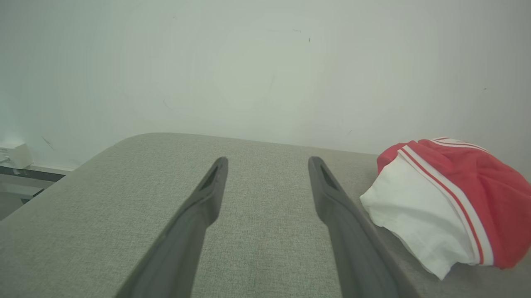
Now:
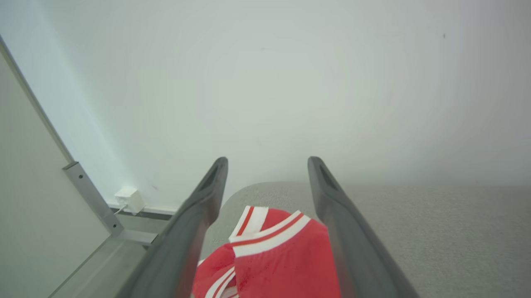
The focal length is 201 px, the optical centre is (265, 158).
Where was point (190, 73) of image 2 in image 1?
[97, 24]
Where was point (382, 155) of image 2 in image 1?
[261, 121]
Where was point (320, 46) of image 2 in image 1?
[214, 23]
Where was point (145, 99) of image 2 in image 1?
[46, 42]
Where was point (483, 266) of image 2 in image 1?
[285, 168]
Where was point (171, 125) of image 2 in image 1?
[71, 72]
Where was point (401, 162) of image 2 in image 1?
[275, 128]
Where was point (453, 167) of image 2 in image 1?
[309, 134]
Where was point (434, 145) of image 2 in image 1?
[296, 117]
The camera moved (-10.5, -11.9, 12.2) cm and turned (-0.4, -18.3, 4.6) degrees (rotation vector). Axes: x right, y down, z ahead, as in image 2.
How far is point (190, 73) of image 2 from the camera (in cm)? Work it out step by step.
Same point in image 1: (97, 24)
Lens distortion: too large to triangulate
Depth ≈ 49.9 cm
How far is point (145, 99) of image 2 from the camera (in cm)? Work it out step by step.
Same point in image 1: (46, 42)
Lens distortion: too large to triangulate
Depth ≈ 56.2 cm
